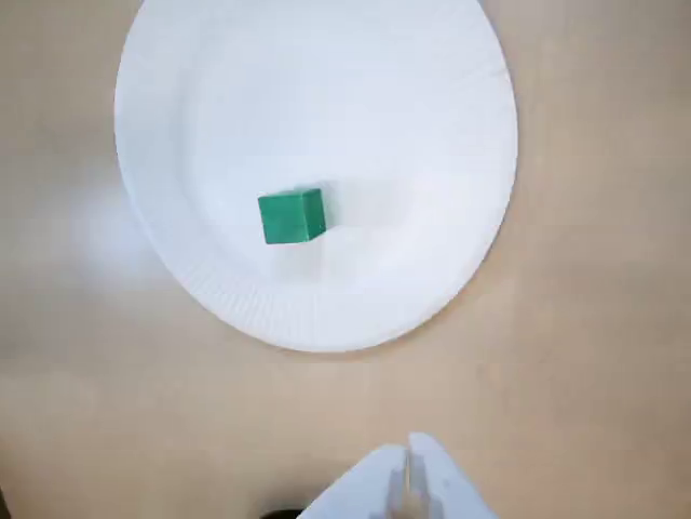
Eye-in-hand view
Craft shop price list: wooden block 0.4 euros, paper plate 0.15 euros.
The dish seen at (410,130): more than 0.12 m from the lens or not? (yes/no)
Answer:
yes
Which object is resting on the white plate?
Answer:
A green cube
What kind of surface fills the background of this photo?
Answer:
A light wood-toned tabletop
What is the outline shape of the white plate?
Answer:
Round
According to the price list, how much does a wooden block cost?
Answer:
0.4 euros
